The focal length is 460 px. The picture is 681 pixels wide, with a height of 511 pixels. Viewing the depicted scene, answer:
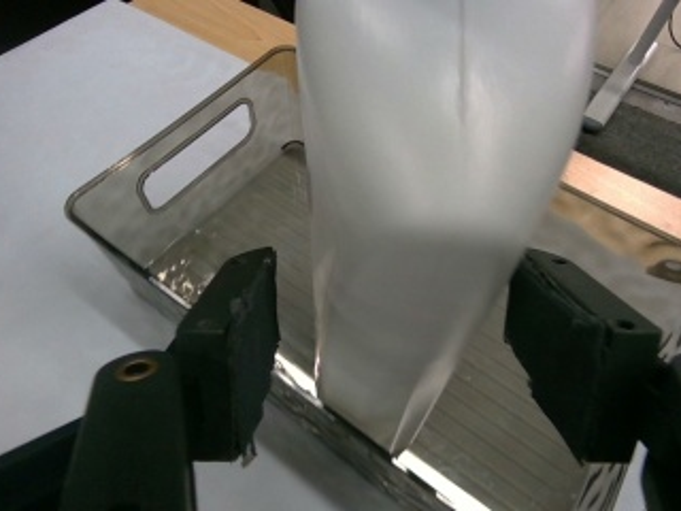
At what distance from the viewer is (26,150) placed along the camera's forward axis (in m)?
0.333

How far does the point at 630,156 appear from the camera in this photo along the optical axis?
1190 millimetres

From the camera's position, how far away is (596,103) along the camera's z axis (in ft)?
4.099

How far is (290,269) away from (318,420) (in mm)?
112

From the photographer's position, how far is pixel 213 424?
0.073 metres

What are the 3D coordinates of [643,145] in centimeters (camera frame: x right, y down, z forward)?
(81.0, -29.3, 120.7)

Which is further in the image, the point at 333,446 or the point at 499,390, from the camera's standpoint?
the point at 499,390

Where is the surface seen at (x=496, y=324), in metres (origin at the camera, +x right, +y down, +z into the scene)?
(0.088, 0.039, 0.259)

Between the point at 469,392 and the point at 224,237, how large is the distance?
169mm

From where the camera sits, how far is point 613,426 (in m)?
0.072

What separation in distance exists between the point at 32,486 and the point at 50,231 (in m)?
0.276

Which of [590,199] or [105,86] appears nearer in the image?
[590,199]

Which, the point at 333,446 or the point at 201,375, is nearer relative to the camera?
the point at 201,375

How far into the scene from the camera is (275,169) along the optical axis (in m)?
0.317

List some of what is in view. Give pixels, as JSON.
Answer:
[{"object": "tapering bottle", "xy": [435, 192]}, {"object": "bin", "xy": [177, 160]}]

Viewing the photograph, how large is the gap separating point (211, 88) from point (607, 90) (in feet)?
4.239

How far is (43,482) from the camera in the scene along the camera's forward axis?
63 mm

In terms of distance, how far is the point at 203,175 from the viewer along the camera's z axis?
0.280m
